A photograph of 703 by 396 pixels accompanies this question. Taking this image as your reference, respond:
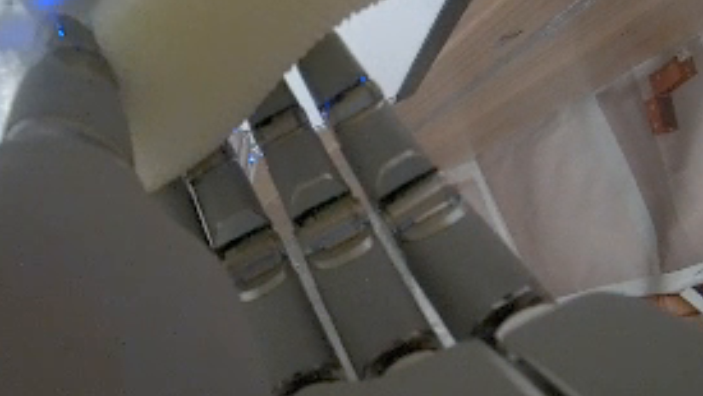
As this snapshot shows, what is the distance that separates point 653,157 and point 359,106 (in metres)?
0.57

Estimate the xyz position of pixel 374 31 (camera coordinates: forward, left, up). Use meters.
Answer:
(0.237, -0.006, 0.060)

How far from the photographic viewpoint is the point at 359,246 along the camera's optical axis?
0.11 m

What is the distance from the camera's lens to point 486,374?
0.07m

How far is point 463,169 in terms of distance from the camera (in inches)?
32.41

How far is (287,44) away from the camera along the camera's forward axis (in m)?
0.12

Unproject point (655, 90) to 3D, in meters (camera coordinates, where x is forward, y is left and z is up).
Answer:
(0.610, -0.273, 0.089)

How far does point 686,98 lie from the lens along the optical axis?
588mm

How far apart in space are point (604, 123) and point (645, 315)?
627mm

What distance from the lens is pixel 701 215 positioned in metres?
0.60

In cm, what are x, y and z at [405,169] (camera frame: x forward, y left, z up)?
(11.7, -0.9, 0.5)

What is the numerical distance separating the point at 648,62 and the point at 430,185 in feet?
1.86

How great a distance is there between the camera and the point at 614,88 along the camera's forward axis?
641mm

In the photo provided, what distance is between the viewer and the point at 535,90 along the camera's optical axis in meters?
0.52

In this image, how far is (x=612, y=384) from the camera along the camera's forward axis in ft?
0.22
